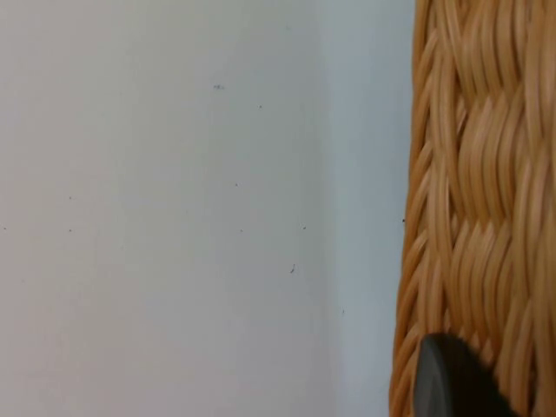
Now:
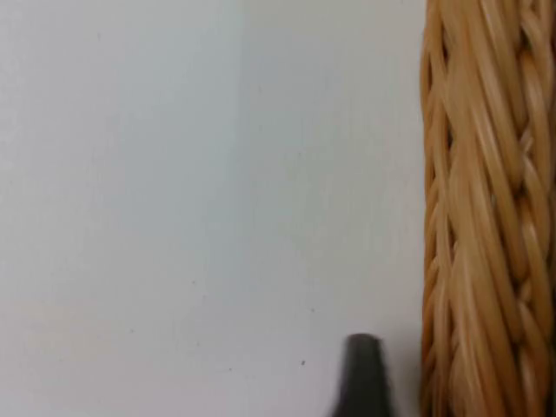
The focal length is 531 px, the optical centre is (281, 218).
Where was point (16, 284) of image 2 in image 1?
out of view
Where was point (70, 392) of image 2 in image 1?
out of view
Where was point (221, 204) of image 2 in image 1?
out of view
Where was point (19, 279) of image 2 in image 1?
out of view
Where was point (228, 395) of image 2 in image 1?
out of view
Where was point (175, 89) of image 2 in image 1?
out of view
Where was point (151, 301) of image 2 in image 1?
out of view
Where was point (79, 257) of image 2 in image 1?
out of view
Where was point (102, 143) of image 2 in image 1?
out of view
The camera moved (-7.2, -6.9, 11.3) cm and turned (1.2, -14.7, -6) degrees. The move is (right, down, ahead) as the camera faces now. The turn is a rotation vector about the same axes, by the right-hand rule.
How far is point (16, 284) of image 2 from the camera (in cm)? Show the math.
Match in image 1: out of view, so can't triangulate
Estimated depth: about 13.5 cm
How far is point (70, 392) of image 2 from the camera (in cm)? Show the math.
Match in image 1: out of view, so can't triangulate
Estimated depth: about 13.7 cm
